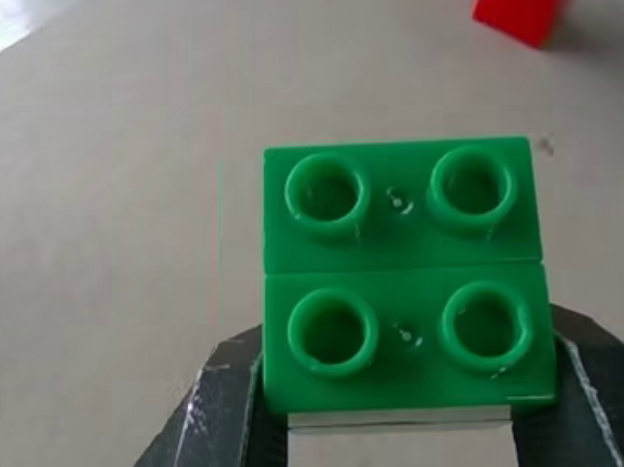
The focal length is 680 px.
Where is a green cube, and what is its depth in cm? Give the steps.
Position in the image: (407, 281)
Edges: (266, 279), (543, 271)
Apparent size = √((543 - 266)² + (279 - 271)²) = 277 px
Real size ≈ 3.4 cm
Depth = focal length × real size / apparent size = 680 × 3.4 / 277 = 8.3 cm
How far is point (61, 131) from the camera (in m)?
0.230
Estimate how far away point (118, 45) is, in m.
0.256
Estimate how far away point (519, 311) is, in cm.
7.9
